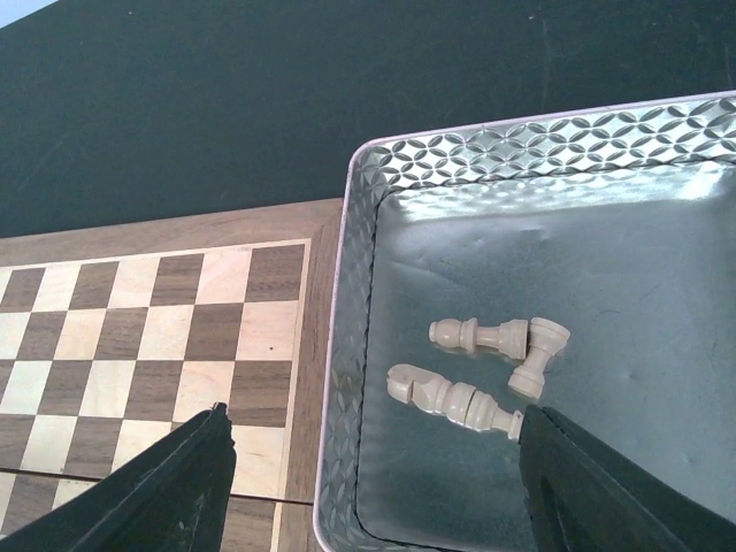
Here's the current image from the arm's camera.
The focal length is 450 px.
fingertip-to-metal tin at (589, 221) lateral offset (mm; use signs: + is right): 100
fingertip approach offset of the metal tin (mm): 129
